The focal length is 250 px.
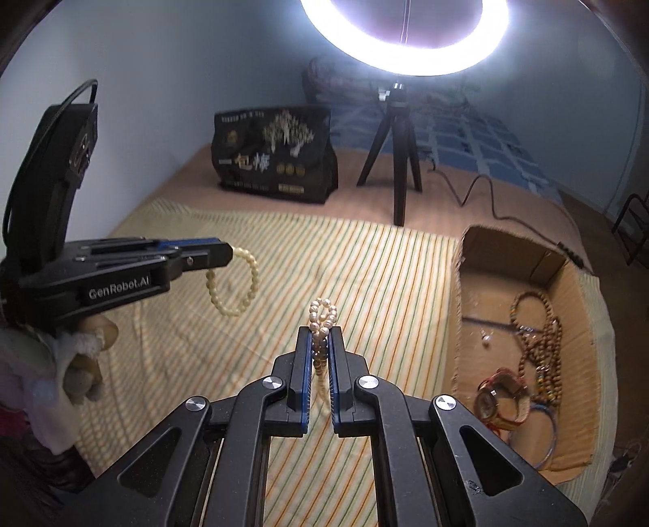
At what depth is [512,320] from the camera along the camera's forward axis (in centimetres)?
21.3

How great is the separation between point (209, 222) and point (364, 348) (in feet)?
1.014

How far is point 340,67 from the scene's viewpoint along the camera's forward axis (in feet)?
2.652

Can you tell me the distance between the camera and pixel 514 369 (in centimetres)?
18.3

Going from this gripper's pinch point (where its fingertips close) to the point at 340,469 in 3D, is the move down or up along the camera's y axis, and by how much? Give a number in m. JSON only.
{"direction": "down", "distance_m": 0.127}

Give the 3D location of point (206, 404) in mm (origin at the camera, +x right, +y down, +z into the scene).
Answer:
(-35, 42, 64)

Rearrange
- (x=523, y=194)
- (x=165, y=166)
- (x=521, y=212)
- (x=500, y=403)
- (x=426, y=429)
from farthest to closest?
(x=165, y=166) → (x=523, y=194) → (x=521, y=212) → (x=500, y=403) → (x=426, y=429)

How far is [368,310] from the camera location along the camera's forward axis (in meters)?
0.255

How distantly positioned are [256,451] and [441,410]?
5.4 cm

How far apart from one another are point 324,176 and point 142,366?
1.192 feet

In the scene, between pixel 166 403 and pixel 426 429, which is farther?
pixel 166 403

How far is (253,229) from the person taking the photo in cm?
35.7

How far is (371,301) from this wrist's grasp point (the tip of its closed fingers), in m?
0.144

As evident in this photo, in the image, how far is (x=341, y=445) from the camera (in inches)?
6.69

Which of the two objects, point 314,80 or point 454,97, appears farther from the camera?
point 314,80

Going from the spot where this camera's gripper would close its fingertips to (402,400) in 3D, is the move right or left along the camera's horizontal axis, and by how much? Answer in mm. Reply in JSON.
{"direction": "right", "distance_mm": 25}

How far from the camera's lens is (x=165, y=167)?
1.686 feet

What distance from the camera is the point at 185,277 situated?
0.306 m

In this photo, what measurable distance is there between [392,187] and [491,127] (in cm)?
89.5

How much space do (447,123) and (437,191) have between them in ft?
1.965

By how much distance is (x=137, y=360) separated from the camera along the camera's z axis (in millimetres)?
228

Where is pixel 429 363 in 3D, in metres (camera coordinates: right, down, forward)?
(0.104, 0.089, 0.209)

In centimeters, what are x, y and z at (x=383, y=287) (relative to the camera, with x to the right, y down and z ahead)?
(7.2, 2.0, 27.2)

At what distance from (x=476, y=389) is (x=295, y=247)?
269mm

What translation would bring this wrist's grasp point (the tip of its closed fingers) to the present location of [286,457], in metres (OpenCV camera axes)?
(-0.029, 0.122, 0.036)

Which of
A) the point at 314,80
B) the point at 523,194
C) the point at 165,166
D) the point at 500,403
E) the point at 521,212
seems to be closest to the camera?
the point at 500,403

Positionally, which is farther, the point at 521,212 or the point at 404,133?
the point at 521,212
